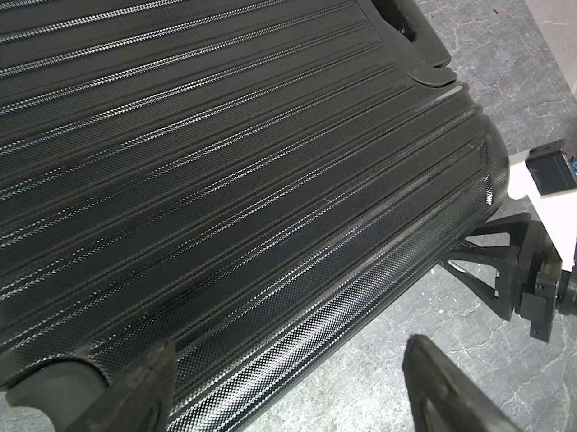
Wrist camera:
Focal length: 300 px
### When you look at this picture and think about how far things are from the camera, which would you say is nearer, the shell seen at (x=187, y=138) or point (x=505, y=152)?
It looks like the shell seen at (x=187, y=138) is nearer.

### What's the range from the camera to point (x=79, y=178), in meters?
About 0.150 m.

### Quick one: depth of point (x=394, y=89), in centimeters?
20.8 cm from the camera.

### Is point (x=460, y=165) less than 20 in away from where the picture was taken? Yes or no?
yes

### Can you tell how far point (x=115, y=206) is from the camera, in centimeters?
About 15.1 cm.

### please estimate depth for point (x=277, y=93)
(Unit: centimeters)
18.6 cm.

